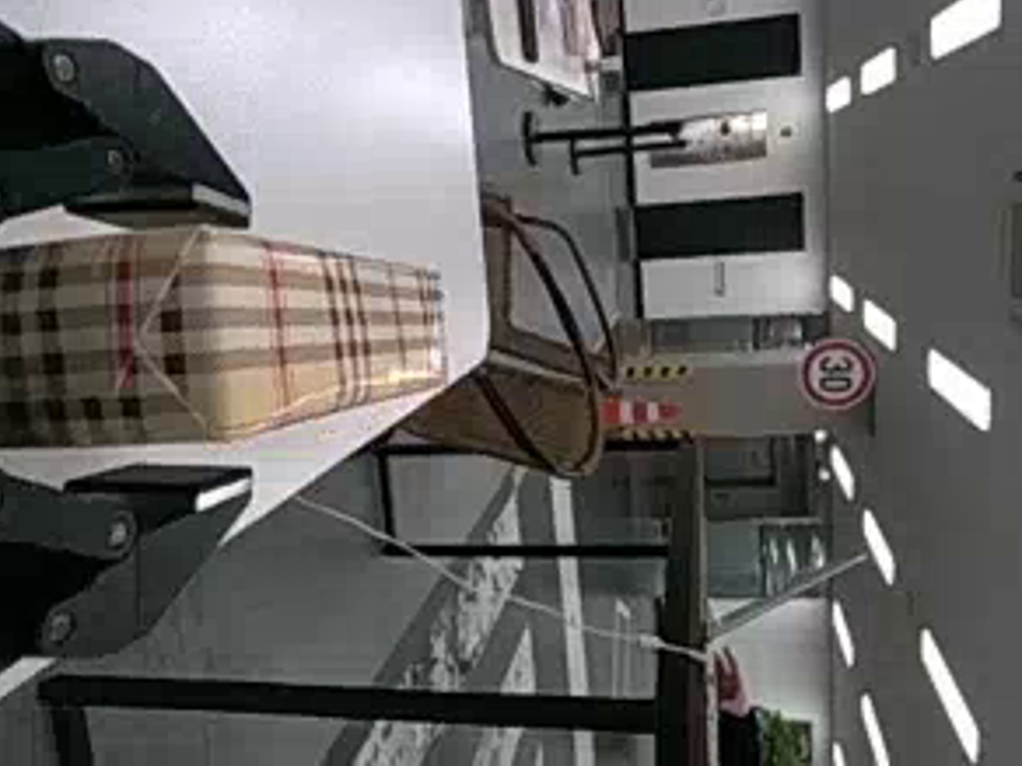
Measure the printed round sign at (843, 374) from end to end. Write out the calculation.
True size: about 43.1 cm
Opposite edges: (803, 374), (873, 374)
Apparent size = 873 - 803 = 70 px
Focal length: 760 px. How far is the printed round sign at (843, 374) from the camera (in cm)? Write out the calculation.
Distance = focal length * true size / apparent size = 760 * 43.1 / 70 = 467.9 cm
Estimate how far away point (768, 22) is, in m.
9.594
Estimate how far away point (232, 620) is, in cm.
168.6
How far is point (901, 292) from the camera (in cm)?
658.3
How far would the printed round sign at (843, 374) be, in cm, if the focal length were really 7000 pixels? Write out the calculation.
Distance = focal length * true size / apparent size = 7000 * 43.1 / 70 = 4310.0 cm
